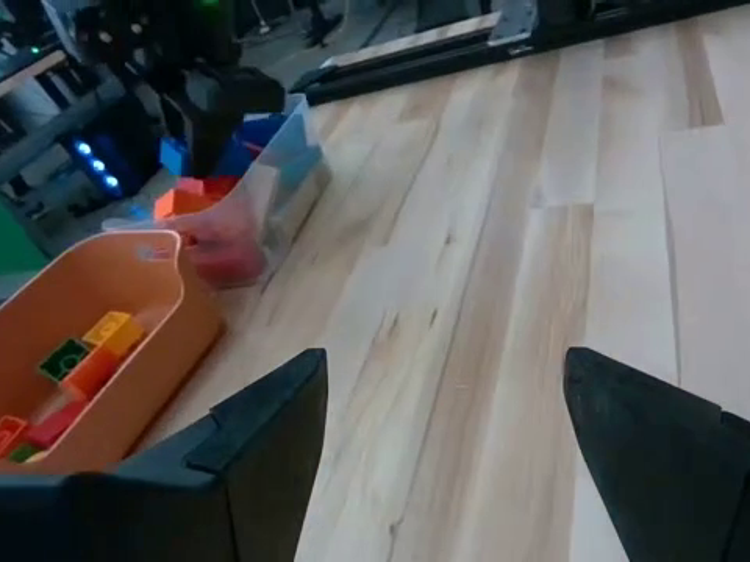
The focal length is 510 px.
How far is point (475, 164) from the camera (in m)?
0.445
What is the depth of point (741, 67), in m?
0.411
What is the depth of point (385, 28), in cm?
357.4
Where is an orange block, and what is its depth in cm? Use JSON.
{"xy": [180, 202], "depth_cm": 38.9}
